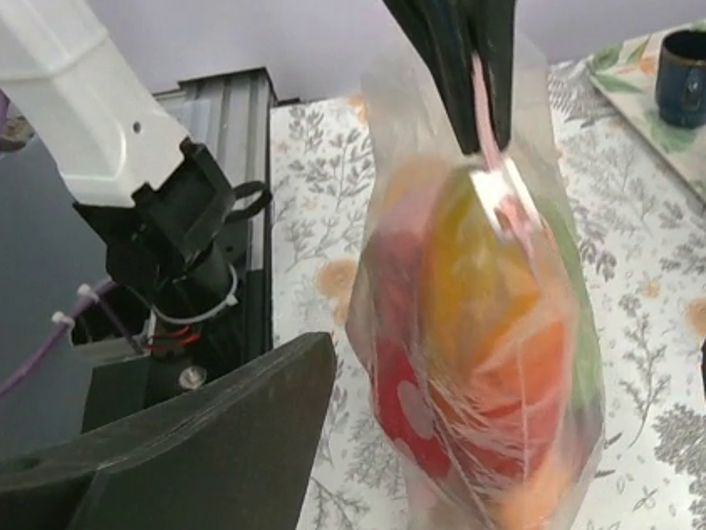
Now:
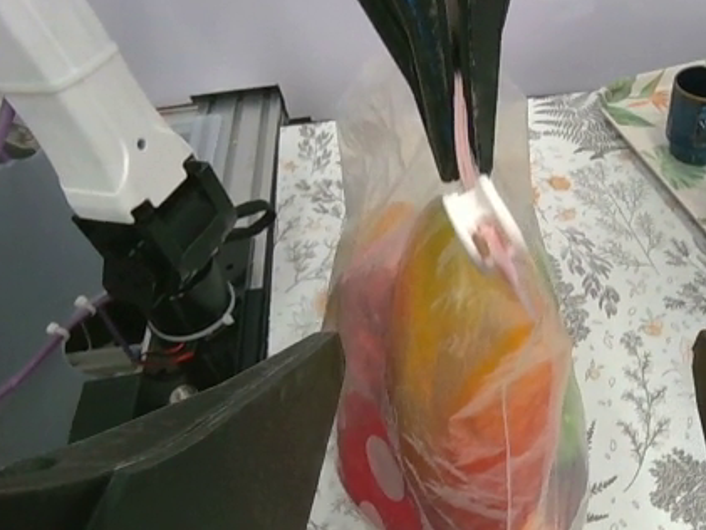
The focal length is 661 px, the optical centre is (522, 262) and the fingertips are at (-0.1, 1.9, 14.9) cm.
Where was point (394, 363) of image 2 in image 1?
[422, 317]
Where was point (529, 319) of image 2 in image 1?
[538, 286]
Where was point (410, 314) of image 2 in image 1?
[435, 274]
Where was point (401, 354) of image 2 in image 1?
[428, 310]
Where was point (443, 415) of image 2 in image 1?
[466, 368]
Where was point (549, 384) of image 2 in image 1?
[560, 342]
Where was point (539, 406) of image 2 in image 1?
[551, 361]
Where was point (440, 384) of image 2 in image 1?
[462, 340]
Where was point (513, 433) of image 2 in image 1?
[528, 385]
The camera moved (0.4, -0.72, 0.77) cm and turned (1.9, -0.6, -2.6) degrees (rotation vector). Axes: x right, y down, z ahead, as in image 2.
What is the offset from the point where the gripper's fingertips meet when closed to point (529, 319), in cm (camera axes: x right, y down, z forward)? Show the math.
Same point in image 1: (538, 286)
Lens distortion: small
Without the rotation = (538, 286) rotated by (-1.9, 0.6, 2.6) degrees = (543, 309)
Parallax in x = 543 - 529 = 14 px
Pixels from centre = 543 - 522 = 21 px
Depth = (focal length * move right - pixels from centre * move ahead) / parallax = (661 * 0.4 - 21 * 0.77) / 14 = (264.4 - 16.17) / 14 = 248.23 / 14 = 17.7 cm
Right of the camera = (x - centre x) * depth / focal length = (529 - 522) * 17.7 / 661 = 0.2 cm
Down from the camera = (y - centre y) * depth / focal length = (319 - 262) * 17.7 / 661 = 1.5 cm
Offset = (right, down, depth) - fingertips = (0.2, 1.5, 17.7) - (-0.1, 1.9, 14.9) = (0.3, -0.4, 2.8) cm
Would the fingertips close on that exact spot? no
